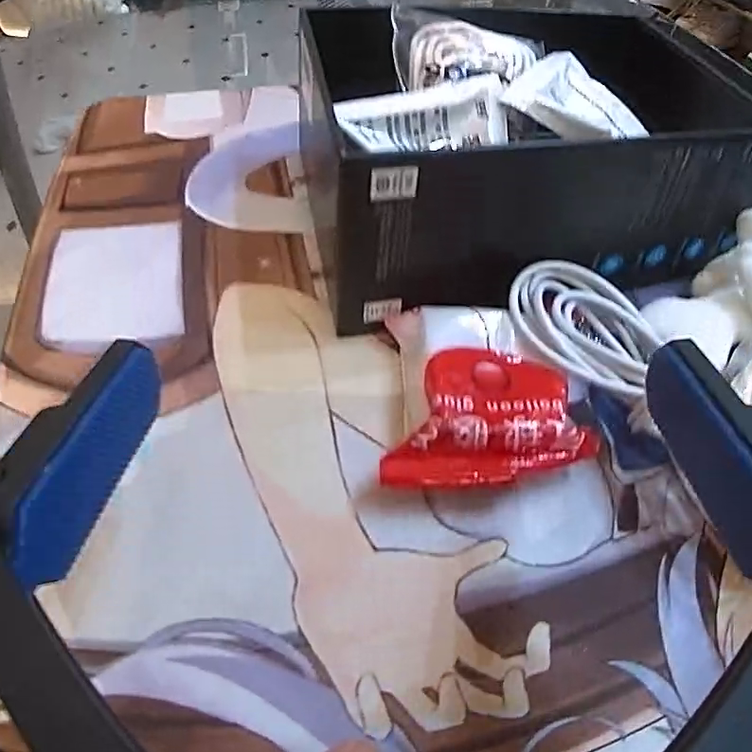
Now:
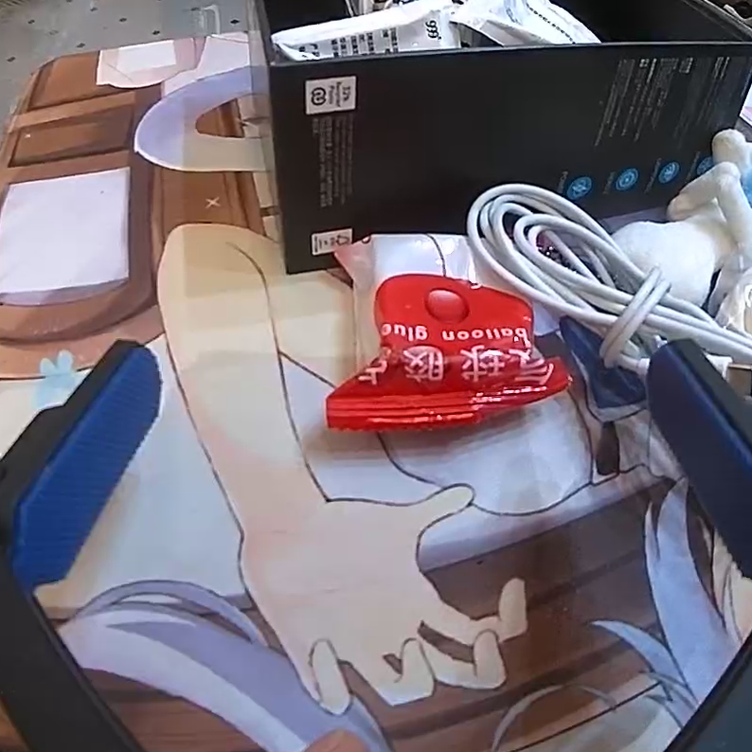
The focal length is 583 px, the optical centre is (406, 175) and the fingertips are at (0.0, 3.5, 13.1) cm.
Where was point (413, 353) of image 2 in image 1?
[461, 422]
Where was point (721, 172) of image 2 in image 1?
[743, 253]
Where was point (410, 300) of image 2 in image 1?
[458, 372]
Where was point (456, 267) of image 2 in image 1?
[499, 340]
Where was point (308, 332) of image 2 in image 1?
[358, 394]
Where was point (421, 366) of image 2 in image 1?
[469, 434]
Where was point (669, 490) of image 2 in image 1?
[683, 543]
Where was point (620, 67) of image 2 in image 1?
[657, 158]
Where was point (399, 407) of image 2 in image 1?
[445, 469]
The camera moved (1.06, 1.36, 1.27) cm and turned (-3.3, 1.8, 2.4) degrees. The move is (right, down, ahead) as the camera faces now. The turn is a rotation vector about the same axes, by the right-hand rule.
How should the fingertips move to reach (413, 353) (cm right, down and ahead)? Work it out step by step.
Same point in image 1: (461, 422)
Lens distortion: too large to triangulate
Depth by eye ~ 13.3 cm
Right of the camera = (x - centre x) * depth / focal length = (413 - 406) * 13.3 / 583 = 0.2 cm
Down from the camera = (y - centre y) * depth / focal length = (353 - 175) * 13.3 / 583 = 4.1 cm
Offset = (right, down, depth) - fingertips = (0.2, 4.1, 13.3) - (0.0, 3.5, 13.1) = (0.2, 0.6, 0.2) cm
Would closing now pinch that exact spot? yes
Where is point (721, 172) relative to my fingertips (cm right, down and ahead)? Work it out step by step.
Same point in image 1: (743, 253)
Lens distortion: too large to triangulate
Depth by eye ~ 18.6 cm
Right of the camera ~ 11.2 cm
Down from the camera ~ -0.1 cm
Offset = (right, down, depth) - fingertips = (11.2, -0.1, 18.6) - (0.0, 3.5, 13.1) = (11.2, -3.6, 5.5) cm
Would closing now pinch that exact spot? no
